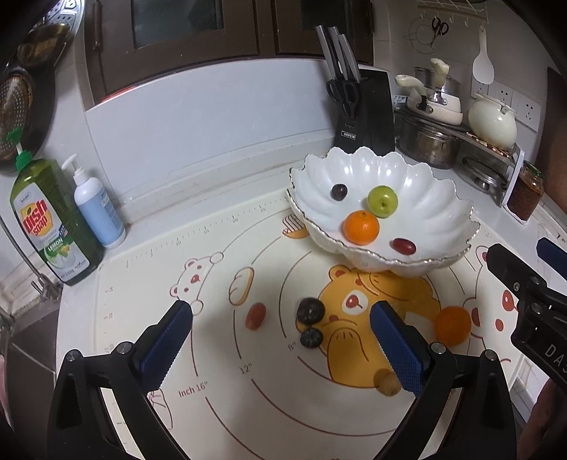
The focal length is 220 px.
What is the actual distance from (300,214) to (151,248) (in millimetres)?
246

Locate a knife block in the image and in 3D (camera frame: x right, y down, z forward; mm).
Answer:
(365,113), at (176, -265, 375)

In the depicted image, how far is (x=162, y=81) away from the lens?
0.258 metres

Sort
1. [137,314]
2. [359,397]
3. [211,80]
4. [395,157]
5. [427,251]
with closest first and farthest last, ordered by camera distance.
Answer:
[359,397] < [137,314] < [427,251] < [211,80] < [395,157]

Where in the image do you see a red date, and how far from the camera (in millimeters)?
[403, 246], 250 millimeters

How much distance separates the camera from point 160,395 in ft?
0.504

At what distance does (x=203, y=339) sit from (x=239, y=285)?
0.078m

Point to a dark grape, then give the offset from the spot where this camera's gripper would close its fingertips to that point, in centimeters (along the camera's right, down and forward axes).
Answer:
(339, 192), offset (9.4, -11.3, 20.8)

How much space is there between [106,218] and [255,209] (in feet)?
0.880

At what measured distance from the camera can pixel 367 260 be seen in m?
0.191

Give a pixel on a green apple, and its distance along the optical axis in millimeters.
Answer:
(382, 200), 288 millimeters

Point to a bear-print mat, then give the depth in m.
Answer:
[212,371], 0.178 m

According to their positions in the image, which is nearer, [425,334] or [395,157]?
[425,334]

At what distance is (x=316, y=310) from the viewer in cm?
20.2

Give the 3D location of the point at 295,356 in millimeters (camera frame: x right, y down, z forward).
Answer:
(14, 112, 188)

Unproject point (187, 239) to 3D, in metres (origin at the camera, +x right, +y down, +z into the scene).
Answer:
(-0.147, -0.002, 0.321)

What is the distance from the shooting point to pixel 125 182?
32.8 centimetres

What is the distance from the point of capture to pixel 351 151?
0.451 metres

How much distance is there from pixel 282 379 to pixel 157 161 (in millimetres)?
402

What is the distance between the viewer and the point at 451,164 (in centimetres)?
46.0

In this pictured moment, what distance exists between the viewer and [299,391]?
16.2cm

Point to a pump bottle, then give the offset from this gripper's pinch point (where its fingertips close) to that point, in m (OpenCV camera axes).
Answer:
(97, 209), offset (-0.303, -0.086, 0.131)
